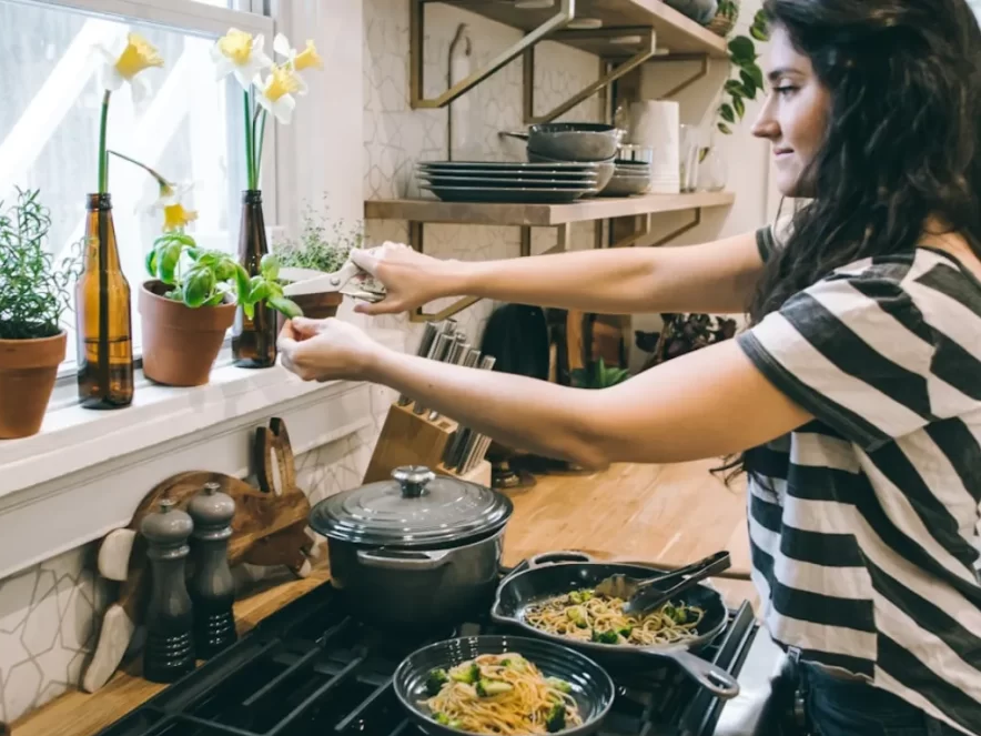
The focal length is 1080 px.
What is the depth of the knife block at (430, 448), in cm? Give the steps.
Edge pixels: (363, 475), (491, 478)
Physical size ≈ 19.8 cm
Size in the image = √((491 - 363)² + (478 - 475)²) = 128 px
Depth = focal length × physical size / size in the image = 1080 × 19.8 / 128 = 167.1 cm
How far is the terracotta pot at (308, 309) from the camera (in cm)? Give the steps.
Edge pixels: (280, 316), (339, 306)
Physical size ≈ 8.5 cm
Size in the image = √((339 - 280)² + (316 - 306)²) = 60 px
Depth = focal length × physical size / size in the image = 1080 × 8.5 / 60 = 153.0 cm
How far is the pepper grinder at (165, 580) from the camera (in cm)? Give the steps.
Edge pixels: (166, 499), (170, 682)
Physical size ≈ 20.9 cm
Size in the image = √((170 - 166)² + (682 - 499)²) = 183 px
Depth = focal length × physical size / size in the image = 1080 × 20.9 / 183 = 123.3 cm
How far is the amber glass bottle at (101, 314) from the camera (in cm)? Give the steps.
Edge pixels: (100, 193), (106, 409)
Physical size ≈ 24.8 cm
Size in the image = √((106 - 100)² + (409 - 193)²) = 216 px
Depth = focal length × physical size / size in the image = 1080 × 24.8 / 216 = 124.0 cm
